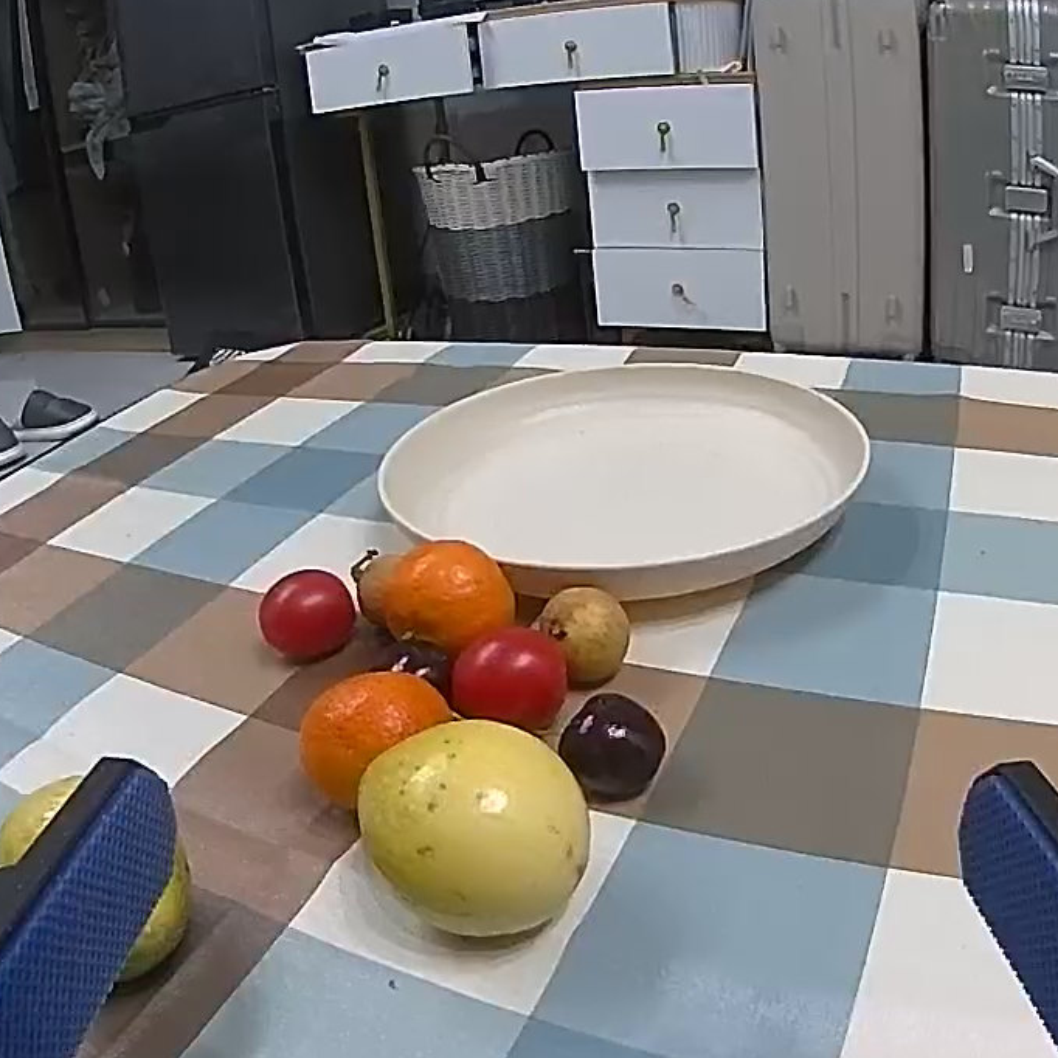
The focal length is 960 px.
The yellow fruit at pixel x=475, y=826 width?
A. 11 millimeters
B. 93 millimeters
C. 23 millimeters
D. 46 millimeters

D. 46 millimeters

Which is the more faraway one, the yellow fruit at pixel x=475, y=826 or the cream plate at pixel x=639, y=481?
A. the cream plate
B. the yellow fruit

A. the cream plate

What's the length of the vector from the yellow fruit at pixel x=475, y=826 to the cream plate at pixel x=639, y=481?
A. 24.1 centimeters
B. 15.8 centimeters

A. 24.1 centimeters

